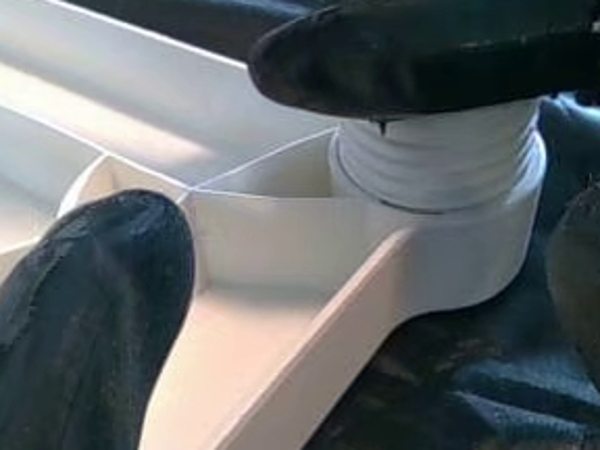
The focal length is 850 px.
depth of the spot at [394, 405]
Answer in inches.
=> 7.9
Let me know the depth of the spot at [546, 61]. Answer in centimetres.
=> 16.2
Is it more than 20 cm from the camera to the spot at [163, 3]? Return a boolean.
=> true
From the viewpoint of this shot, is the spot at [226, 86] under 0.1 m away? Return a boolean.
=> false
